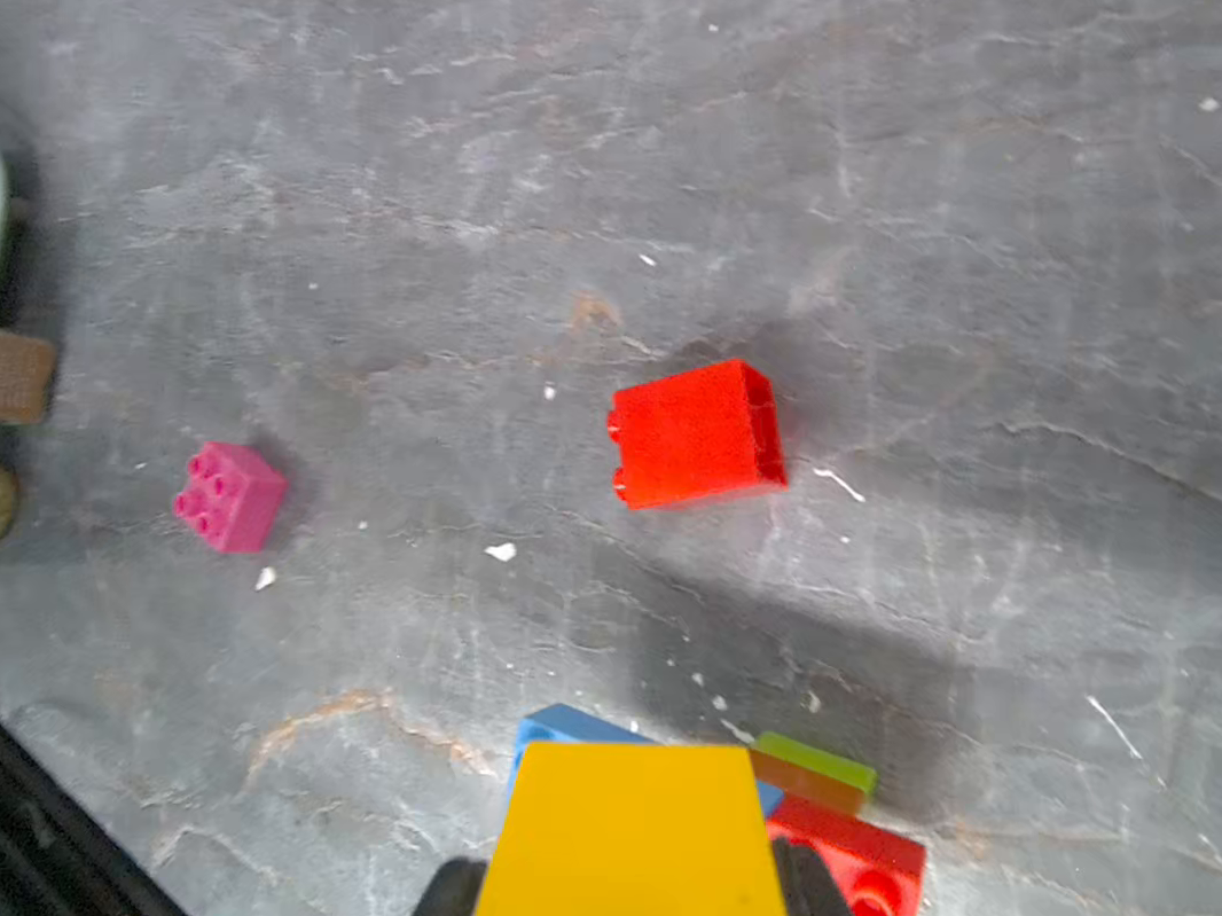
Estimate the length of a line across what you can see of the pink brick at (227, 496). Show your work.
True size ≈ 3.8 cm
Edge pixels: (187, 478), (276, 518)
Size in the image = √((276 − 187)² + (518 − 478)²) = 98 px
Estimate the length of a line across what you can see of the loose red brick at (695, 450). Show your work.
True size ≈ 3.2 cm
Edge pixels: (682, 374), (704, 499)
Size in the image = √((704 − 682)² + (499 − 374)²) = 127 px
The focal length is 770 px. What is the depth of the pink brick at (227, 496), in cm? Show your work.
Depth = focal length × true size / size in the image = 770 × 3.8 / 98 = 29.9 cm
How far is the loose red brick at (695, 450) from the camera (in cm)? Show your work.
Depth = focal length × true size / size in the image = 770 × 3.2 / 127 = 19.4 cm
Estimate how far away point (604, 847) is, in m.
0.09
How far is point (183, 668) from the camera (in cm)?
33.4
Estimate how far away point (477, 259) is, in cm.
28.3
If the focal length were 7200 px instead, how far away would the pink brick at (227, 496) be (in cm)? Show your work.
Depth = focal length × true size / size in the image = 7200 × 3.8 / 98 = 279.2 cm
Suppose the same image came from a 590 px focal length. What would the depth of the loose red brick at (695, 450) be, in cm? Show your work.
Depth = focal length × true size / size in the image = 590 × 3.2 / 127 = 14.9 cm
